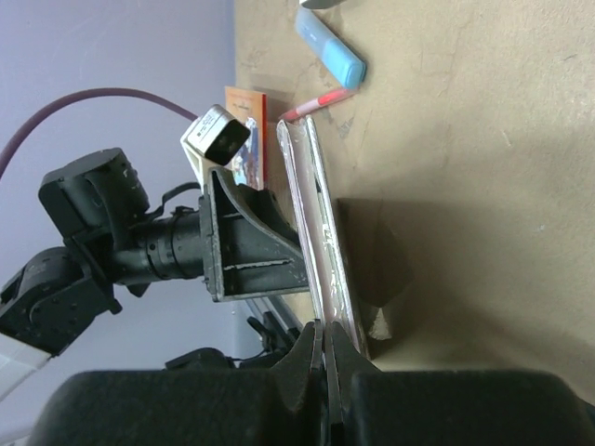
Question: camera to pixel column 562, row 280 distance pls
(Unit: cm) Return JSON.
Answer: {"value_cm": 17.8}

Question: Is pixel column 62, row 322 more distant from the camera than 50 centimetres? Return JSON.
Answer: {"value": false}

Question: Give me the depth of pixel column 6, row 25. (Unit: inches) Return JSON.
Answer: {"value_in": 20.0}

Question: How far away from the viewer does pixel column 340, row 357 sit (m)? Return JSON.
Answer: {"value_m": 0.098}

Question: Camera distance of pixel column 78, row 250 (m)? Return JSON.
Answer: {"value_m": 0.337}

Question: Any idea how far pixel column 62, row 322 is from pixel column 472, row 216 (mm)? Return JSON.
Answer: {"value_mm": 326}

